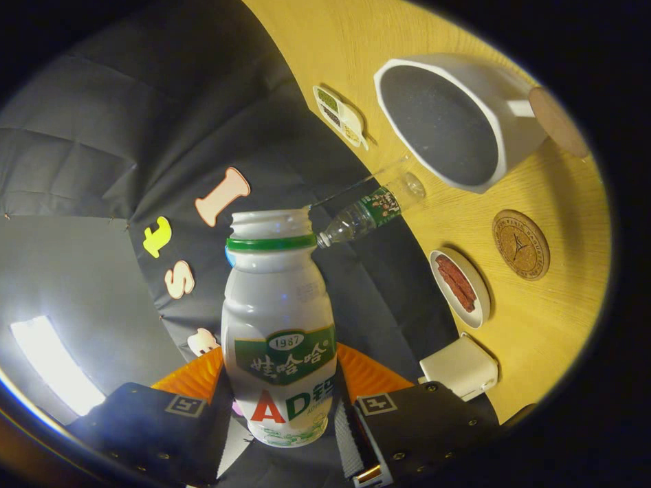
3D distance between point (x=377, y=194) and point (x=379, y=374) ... 31.3 cm.
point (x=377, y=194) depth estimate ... 35.2 cm.
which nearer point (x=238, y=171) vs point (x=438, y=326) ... Point (x=438, y=326).
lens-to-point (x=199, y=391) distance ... 6.3 cm.
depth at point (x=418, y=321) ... 67.3 cm.
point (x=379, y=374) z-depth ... 8.9 cm.
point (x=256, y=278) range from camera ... 8.4 cm.
